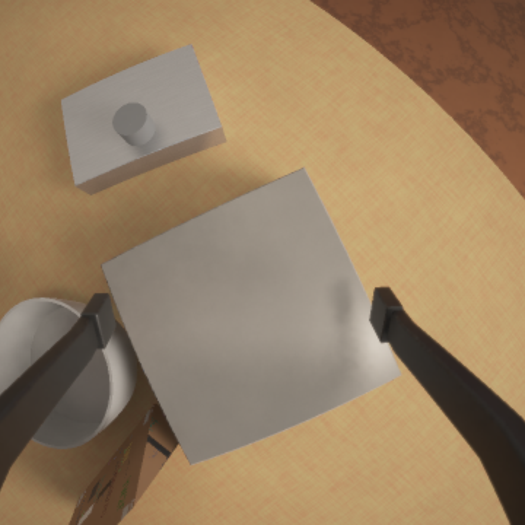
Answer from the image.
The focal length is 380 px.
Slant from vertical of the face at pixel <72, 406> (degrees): 90 degrees
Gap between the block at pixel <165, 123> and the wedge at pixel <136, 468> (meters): 0.144 m
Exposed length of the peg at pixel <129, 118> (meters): 0.017 m
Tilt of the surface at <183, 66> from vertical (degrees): 90 degrees
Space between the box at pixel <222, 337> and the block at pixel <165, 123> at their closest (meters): 0.049 m
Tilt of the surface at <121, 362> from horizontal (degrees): 86 degrees
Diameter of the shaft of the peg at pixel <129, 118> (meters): 0.022 m
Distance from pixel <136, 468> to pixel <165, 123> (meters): 0.194 m
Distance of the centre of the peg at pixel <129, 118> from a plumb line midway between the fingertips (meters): 0.127 m
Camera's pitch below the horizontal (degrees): 84 degrees
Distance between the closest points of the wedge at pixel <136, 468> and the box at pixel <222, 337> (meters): 0.006 m
